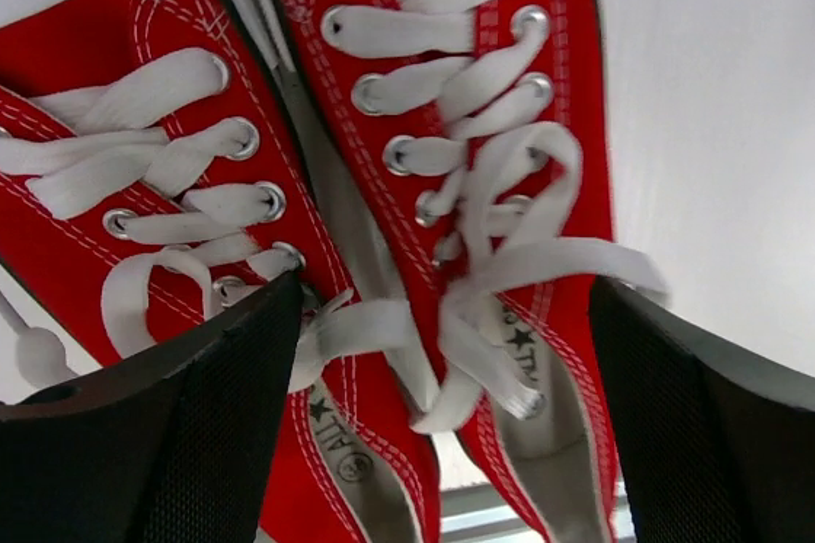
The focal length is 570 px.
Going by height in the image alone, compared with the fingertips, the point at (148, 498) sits lower.
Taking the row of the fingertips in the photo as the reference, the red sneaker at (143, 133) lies above it.
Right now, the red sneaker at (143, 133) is 8 centimetres from the gripper tips.
